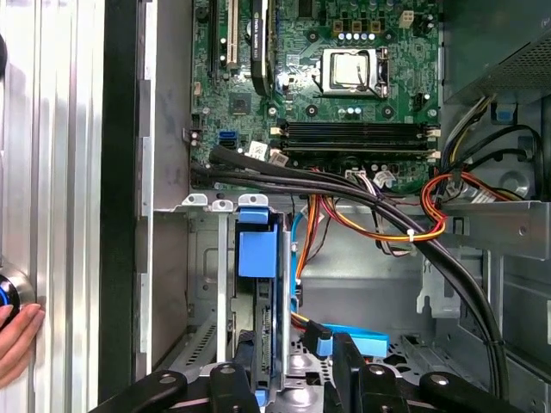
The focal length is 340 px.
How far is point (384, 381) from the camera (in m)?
0.100
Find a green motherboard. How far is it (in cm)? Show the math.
Location: (308, 29)
Endpoints: (194, 82), (437, 82)
Size in the image = 437 - 194 = 243 px
Real size ~ 24.4 cm
Distance = focal length * real size / size in the image = 340 * 24.4 / 243 = 34.1 cm
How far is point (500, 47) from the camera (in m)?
0.253
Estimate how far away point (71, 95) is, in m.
0.363
